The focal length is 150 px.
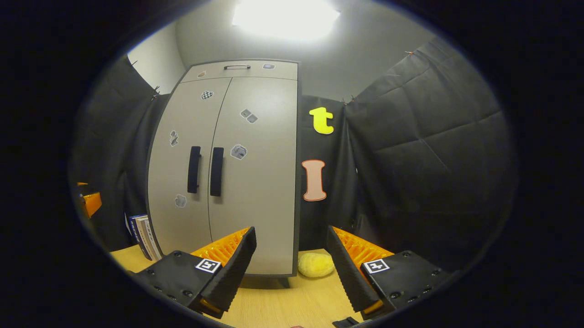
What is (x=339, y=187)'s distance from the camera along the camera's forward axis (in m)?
0.96

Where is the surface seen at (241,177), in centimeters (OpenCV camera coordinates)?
(-14.3, 3.1, 39.1)

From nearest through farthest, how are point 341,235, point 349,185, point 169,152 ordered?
1. point 341,235
2. point 169,152
3. point 349,185

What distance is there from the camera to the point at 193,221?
344 mm

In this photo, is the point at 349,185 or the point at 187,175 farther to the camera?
the point at 349,185

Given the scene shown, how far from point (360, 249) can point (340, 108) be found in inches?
48.80

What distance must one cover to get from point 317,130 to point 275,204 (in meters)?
0.90

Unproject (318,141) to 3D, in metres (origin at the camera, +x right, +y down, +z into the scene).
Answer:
(0.199, -0.230, 1.106)

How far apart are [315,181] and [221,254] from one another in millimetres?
966

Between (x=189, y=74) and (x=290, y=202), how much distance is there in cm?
74.8

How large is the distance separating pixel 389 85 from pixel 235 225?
1131mm

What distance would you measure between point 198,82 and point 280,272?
857 millimetres

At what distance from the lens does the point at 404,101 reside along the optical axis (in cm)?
55.2

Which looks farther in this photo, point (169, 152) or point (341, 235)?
point (169, 152)

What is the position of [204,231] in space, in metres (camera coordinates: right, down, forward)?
(-0.268, 0.219, 0.347)

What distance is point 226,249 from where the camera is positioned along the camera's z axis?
94mm

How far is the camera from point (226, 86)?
0.43m

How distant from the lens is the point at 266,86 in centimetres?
45.4

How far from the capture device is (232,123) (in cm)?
40.8

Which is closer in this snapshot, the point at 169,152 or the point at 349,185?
the point at 169,152

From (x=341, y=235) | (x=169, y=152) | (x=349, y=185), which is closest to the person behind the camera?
(x=341, y=235)

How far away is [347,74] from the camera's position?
119.9cm

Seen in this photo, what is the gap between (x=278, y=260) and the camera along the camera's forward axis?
0.37 m
